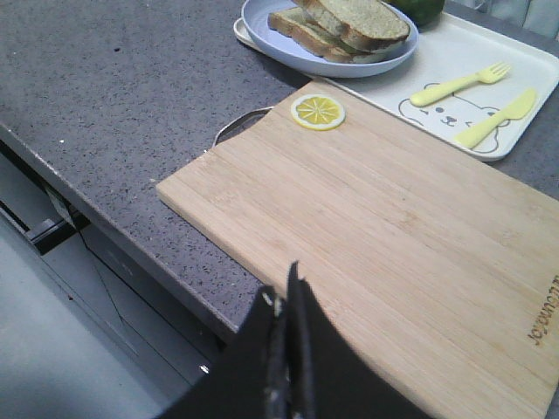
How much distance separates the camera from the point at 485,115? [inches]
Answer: Its depth is about 19.6 in.
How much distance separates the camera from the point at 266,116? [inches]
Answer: Its depth is about 17.7 in.
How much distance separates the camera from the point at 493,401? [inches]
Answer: Its depth is about 10.8 in.
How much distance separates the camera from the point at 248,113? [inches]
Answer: Its depth is about 18.5 in.
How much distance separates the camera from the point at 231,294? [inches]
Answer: Its depth is about 13.0 in.
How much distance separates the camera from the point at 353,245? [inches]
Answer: Its depth is about 13.7 in.
